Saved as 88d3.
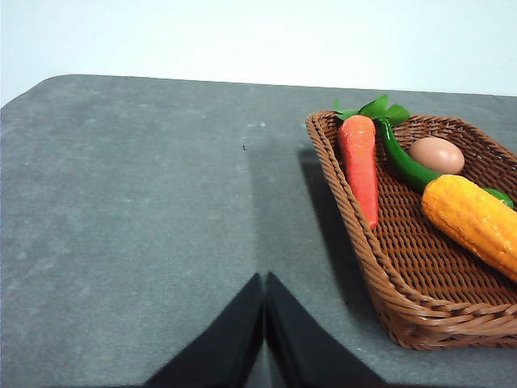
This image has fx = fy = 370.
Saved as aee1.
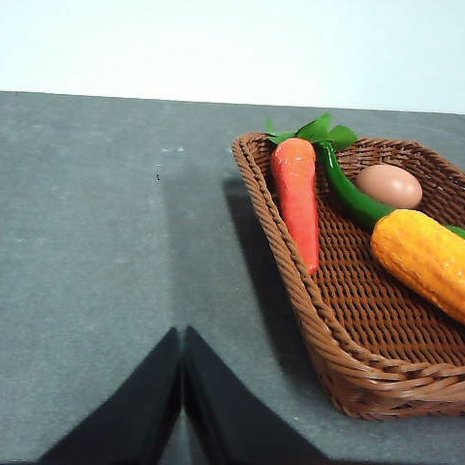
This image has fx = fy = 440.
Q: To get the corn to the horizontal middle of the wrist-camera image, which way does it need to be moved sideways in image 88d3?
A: left
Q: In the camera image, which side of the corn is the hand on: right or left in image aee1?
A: left
